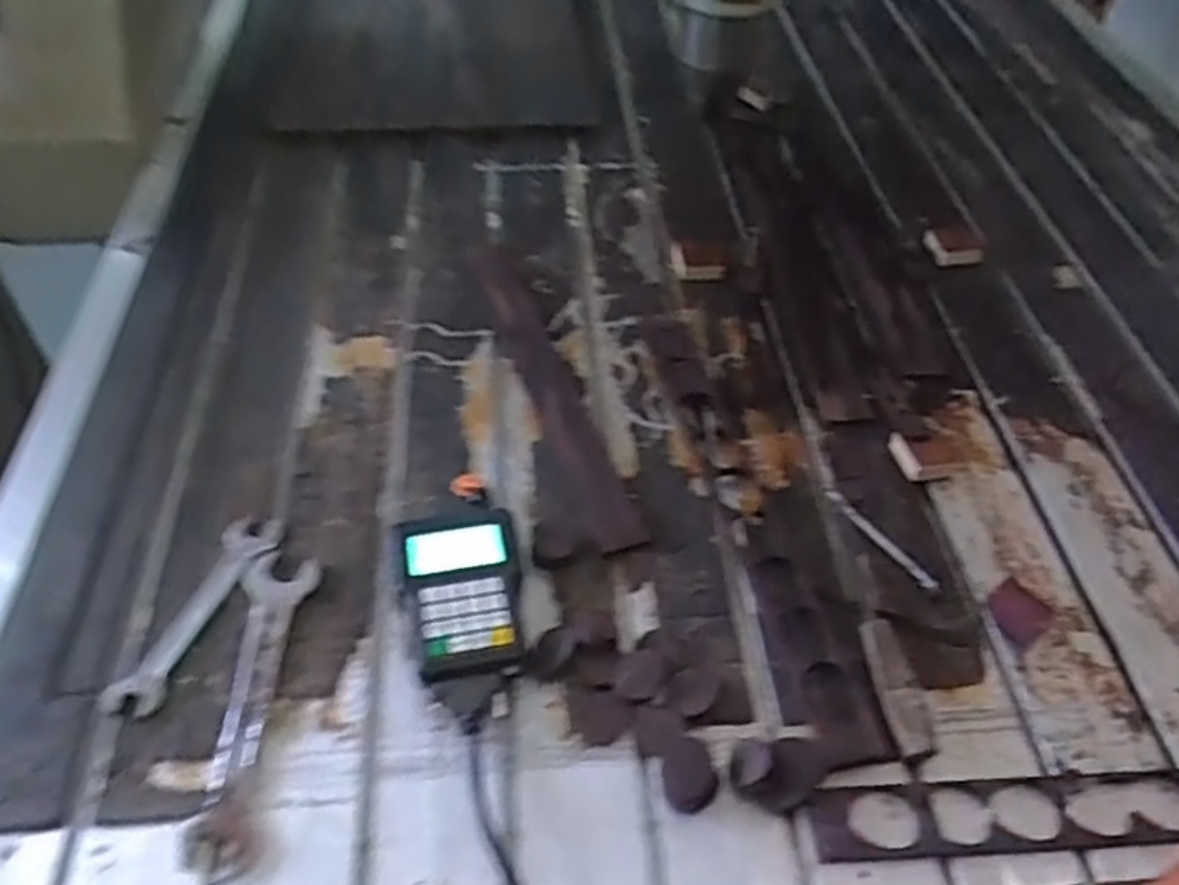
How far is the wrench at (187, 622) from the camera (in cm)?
74.9
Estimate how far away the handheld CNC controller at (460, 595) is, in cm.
74.3
